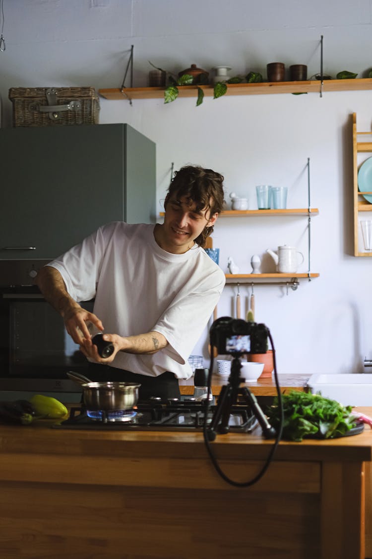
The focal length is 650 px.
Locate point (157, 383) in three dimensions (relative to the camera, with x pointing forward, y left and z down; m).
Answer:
(2.26, 0.10, 0.36)

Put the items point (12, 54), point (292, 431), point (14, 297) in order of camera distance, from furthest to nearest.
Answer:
point (12, 54) > point (14, 297) > point (292, 431)

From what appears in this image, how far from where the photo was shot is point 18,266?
11.0 ft

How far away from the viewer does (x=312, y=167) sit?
12.3 feet

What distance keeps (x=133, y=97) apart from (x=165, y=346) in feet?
7.08

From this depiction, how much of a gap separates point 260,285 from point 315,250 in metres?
0.37

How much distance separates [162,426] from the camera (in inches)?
64.6

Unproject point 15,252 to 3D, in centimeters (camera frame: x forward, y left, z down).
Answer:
(339, 89, -14)

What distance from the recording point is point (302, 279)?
147 inches

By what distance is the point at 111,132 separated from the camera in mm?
3336

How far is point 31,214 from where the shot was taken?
3.38 metres

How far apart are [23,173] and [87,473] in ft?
7.24

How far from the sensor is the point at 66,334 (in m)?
3.35

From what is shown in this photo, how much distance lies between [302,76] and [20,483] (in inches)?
111

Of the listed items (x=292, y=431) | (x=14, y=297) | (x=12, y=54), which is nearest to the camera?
(x=292, y=431)

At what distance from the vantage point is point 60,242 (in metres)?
3.34

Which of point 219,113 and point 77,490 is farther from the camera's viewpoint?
point 219,113

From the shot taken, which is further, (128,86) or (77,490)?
(128,86)

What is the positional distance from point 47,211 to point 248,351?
2.12 metres

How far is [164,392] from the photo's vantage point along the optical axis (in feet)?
7.40

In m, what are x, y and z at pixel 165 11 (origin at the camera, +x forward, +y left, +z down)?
(3.85, 0.12, -1.59)

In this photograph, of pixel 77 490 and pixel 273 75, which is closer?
pixel 77 490

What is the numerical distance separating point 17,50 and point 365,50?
2.09 meters
